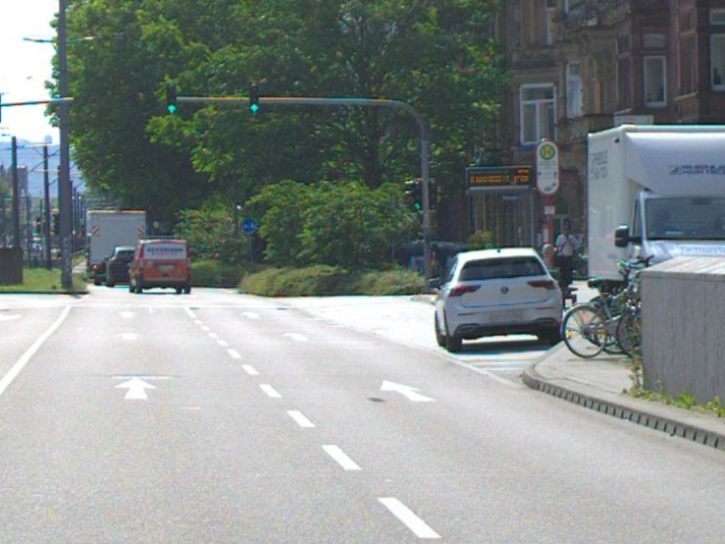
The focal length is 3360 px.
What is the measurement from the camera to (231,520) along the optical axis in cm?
1993

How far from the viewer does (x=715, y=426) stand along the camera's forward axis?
2906 centimetres

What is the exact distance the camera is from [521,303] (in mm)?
49932

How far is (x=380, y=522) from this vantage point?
65.4ft
